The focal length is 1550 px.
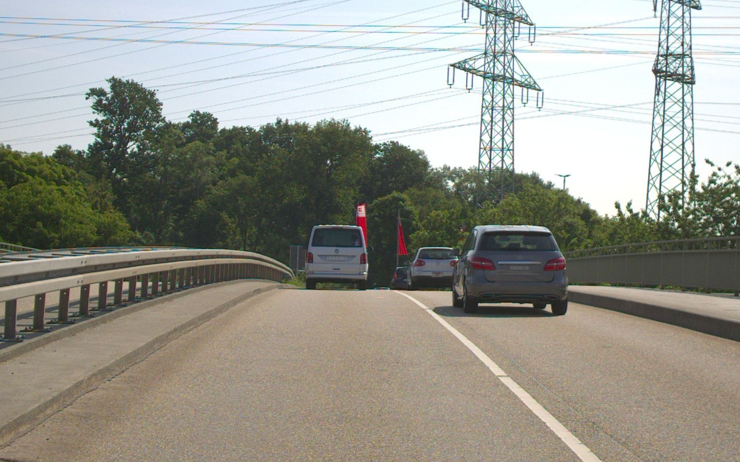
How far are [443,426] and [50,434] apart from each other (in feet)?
8.86

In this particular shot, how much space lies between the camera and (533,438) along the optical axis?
10.3m

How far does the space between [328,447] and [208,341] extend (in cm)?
810

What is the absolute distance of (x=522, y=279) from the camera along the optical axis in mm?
25433

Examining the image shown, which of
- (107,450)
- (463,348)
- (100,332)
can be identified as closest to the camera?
(107,450)

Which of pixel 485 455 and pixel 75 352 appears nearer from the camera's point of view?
pixel 485 455

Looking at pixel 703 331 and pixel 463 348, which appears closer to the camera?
pixel 463 348

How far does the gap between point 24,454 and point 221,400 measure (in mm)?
3024

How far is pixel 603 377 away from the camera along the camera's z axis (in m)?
14.5

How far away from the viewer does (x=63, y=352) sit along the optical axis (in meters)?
14.0

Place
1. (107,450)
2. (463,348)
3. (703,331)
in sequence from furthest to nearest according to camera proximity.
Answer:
1. (703,331)
2. (463,348)
3. (107,450)

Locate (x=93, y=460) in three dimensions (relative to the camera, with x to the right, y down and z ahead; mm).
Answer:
(-1553, 1281, 8723)

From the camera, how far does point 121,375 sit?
1326cm

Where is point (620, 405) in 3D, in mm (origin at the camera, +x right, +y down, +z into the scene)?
(1985, 1376, 12275)

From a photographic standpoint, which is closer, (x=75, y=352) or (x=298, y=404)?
(x=298, y=404)

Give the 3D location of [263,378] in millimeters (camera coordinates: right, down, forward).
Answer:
(-936, 1291, 13680)

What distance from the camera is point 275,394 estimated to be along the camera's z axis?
490 inches

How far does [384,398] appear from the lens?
1227 cm

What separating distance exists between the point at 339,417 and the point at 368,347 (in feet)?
20.7

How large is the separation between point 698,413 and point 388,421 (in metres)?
2.52

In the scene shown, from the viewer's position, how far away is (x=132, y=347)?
48.9 feet

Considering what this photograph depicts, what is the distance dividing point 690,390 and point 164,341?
5.75 metres

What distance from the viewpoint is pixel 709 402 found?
12466 mm
